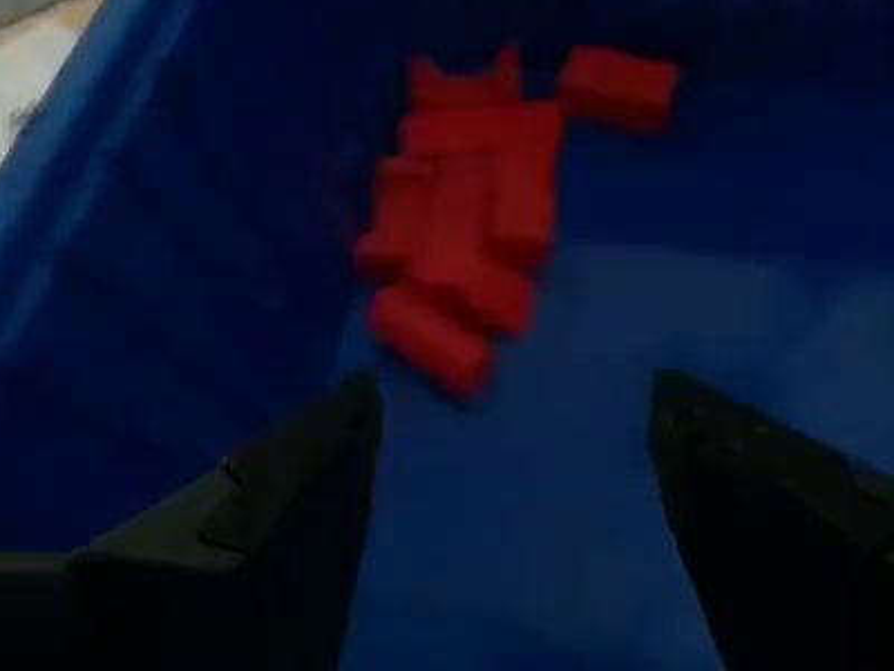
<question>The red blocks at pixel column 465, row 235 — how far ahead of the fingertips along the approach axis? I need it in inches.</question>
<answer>About 10.0 in along the axis.</answer>
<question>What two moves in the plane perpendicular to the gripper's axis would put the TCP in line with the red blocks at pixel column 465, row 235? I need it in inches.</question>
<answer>Go 0.2 in left and 2.0 in down.</answer>
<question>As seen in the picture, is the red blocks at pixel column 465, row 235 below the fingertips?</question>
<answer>No.</answer>
